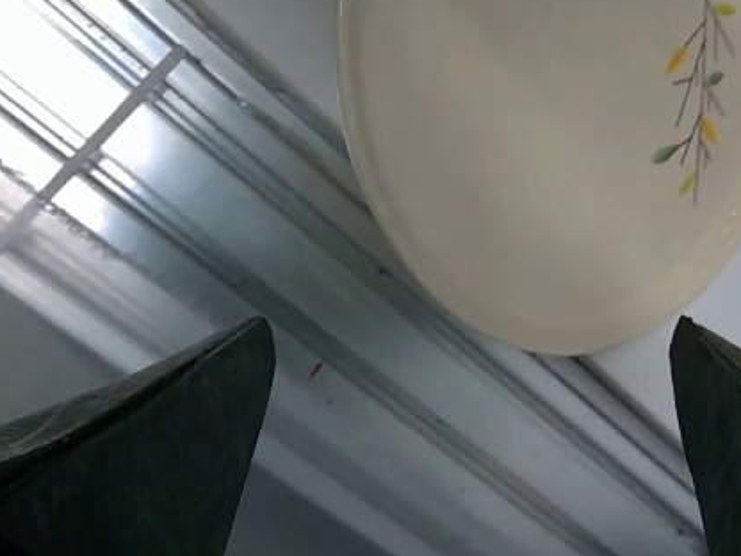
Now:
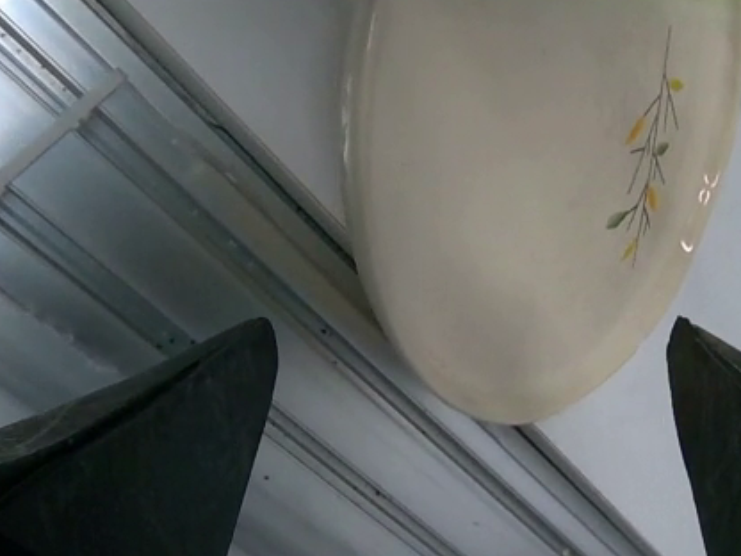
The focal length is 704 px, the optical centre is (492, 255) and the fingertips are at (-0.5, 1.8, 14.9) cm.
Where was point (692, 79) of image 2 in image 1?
out of view
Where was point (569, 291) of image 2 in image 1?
[614, 227]
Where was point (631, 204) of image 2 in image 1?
[682, 137]
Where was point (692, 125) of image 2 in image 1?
out of view
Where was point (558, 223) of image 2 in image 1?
[595, 160]
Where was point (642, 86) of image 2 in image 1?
[678, 14]
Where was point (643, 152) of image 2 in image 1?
[691, 82]
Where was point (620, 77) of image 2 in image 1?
[649, 8]
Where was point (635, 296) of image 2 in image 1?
[699, 233]
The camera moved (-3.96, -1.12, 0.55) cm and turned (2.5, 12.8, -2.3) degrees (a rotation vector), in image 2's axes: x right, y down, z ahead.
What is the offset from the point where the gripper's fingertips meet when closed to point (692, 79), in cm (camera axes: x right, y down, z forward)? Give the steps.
Match in image 1: out of view, so can't triangulate
Estimated depth ≈ 28.8 cm
Right of the camera = (x − centre x) × depth ÷ focal length = (692 − 492) × 28.8 ÷ 704 = 8.2 cm
Down from the camera = (y − centre y) × depth ÷ focal length = (79 − 255) × 28.8 ÷ 704 = -7.2 cm
Offset = (right, down, depth) − fingertips = (8.2, -7.2, 28.8) − (-0.5, 1.8, 14.9) = (8.7, -9.0, 13.9) cm
Between the fingers? no
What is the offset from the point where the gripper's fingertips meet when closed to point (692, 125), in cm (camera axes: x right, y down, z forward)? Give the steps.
Match in image 1: out of view, so can't triangulate
Estimated depth ≈ 29.5 cm
Right of the camera = (x − centre x) × depth ÷ focal length = (692 − 492) × 29.5 ÷ 704 = 8.4 cm
Down from the camera = (y − centre y) × depth ÷ focal length = (125 − 255) × 29.5 ÷ 704 = -5.4 cm
Offset = (right, down, depth) − fingertips = (8.4, -5.4, 29.5) − (-0.5, 1.8, 14.9) = (8.9, -7.2, 14.6) cm
Between the fingers? no
